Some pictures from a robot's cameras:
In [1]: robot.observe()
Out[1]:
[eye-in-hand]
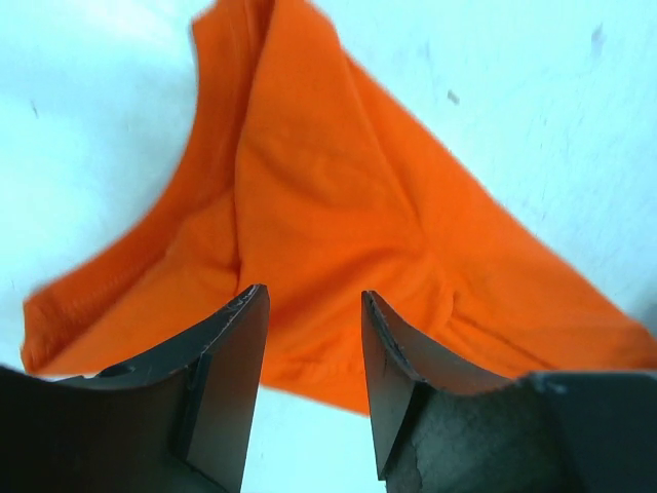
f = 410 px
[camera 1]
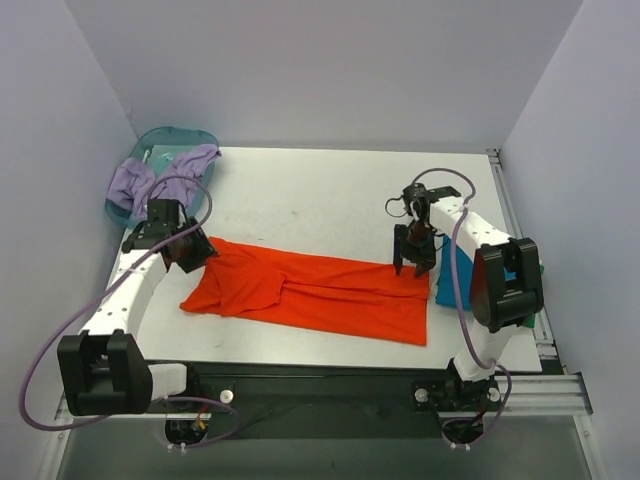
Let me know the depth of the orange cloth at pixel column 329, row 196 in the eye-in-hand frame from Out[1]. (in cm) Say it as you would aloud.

twenty-four centimetres

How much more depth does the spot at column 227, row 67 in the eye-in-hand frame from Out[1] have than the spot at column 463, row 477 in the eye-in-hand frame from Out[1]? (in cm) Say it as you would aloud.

fifteen centimetres

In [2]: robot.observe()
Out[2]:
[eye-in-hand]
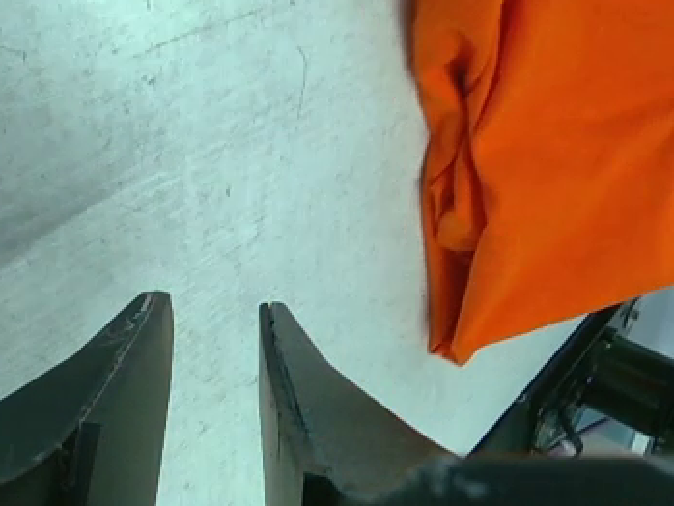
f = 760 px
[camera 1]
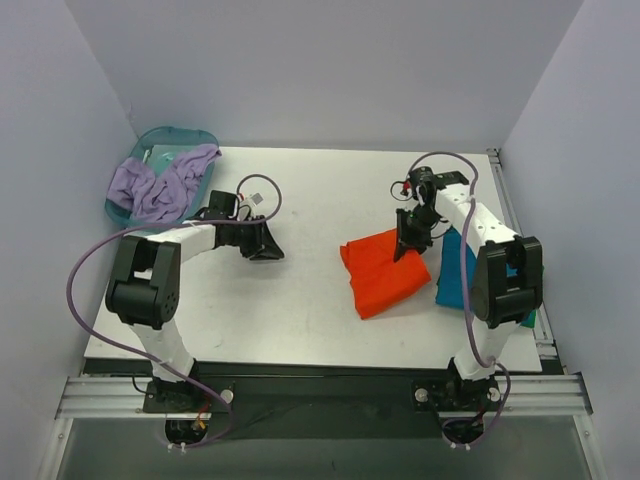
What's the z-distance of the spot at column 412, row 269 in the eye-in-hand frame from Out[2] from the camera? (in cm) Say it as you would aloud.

thirty-one centimetres

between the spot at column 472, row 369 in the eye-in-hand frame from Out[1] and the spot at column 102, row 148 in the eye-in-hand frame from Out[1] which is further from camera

the spot at column 102, row 148 in the eye-in-hand frame from Out[1]

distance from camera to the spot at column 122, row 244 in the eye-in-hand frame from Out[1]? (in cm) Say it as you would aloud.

twenty-two centimetres

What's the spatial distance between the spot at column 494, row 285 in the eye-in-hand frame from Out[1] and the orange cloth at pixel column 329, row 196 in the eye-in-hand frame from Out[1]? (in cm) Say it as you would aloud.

seventeen centimetres

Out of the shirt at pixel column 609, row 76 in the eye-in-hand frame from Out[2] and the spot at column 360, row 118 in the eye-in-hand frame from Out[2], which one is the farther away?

the shirt at pixel column 609, row 76 in the eye-in-hand frame from Out[2]

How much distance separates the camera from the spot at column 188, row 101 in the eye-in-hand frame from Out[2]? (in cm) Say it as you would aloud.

eighteen centimetres

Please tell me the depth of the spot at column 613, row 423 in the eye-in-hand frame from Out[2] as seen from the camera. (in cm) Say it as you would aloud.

sixty-six centimetres

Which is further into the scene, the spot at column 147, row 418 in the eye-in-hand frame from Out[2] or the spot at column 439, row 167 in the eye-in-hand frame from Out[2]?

the spot at column 439, row 167 in the eye-in-hand frame from Out[2]

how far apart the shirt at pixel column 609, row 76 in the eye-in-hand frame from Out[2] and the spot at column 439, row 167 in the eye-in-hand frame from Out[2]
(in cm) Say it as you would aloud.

seven centimetres

